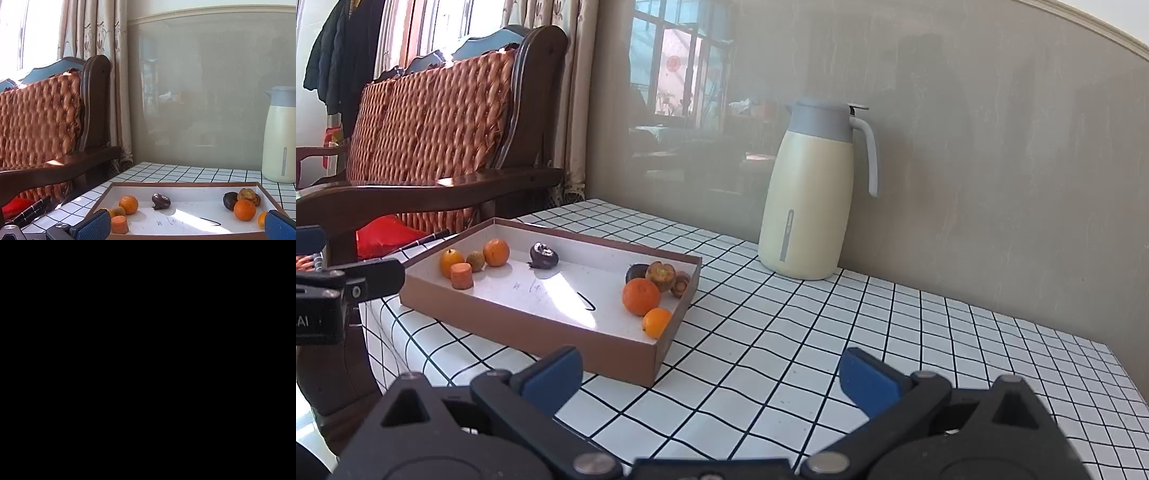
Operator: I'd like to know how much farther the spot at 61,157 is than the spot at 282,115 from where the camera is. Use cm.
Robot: 14.1 cm
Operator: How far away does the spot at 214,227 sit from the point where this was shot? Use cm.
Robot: 37.0 cm
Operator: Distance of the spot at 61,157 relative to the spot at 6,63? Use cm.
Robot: 139.6 cm
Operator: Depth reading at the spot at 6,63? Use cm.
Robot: 160.3 cm
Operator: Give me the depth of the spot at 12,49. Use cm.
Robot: 145.7 cm
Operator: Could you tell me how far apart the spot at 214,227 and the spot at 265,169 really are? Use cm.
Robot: 32.0 cm
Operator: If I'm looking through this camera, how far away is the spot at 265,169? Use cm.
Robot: 59.7 cm
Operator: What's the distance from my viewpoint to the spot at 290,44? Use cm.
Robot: 63.2 cm
